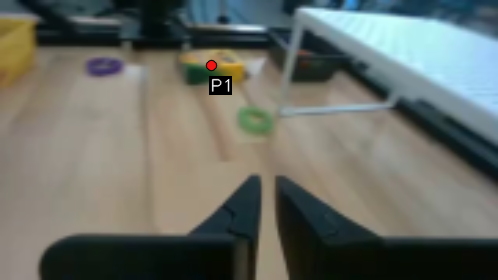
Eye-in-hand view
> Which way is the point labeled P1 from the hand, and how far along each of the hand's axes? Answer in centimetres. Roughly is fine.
left by 7, up by 3 and forward by 31
